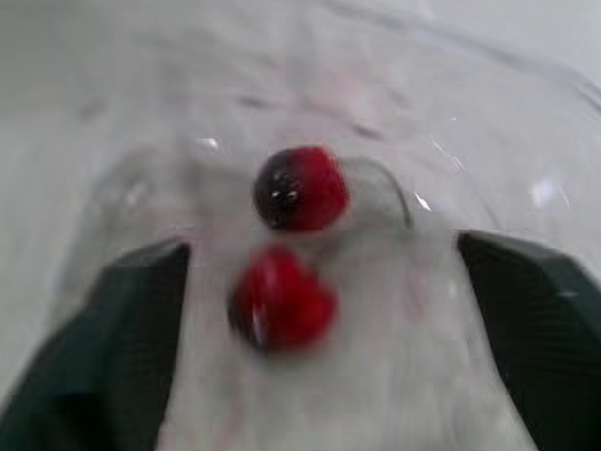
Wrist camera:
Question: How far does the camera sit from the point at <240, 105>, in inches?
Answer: 6.4 inches

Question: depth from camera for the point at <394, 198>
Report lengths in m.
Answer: 0.169 meters

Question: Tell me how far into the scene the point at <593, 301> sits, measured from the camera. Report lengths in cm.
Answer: 6.8 centimeters

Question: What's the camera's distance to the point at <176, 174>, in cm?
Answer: 15.5 centimeters

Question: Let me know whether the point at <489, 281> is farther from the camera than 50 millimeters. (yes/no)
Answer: yes

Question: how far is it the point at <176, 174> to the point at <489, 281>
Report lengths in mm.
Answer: 107 millimeters

